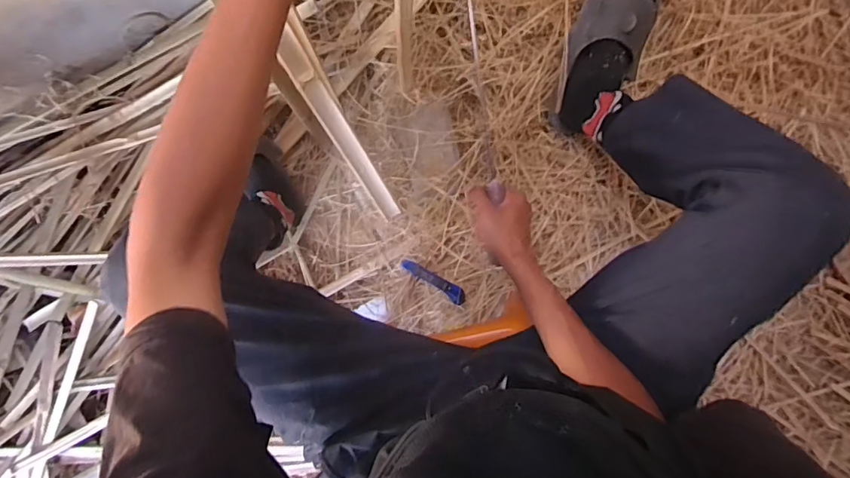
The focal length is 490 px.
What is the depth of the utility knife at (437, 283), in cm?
97.7
